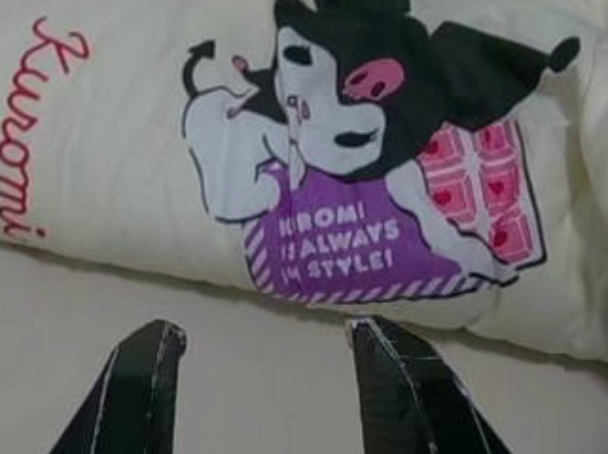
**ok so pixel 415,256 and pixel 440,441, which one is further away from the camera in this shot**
Pixel 415,256

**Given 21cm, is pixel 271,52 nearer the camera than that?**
Nope

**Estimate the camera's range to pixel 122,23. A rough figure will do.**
About 50cm

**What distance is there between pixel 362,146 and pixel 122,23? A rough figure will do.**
About 19cm

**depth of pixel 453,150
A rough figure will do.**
About 43cm

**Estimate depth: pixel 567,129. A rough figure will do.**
About 42cm

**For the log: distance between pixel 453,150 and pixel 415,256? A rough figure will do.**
About 6cm

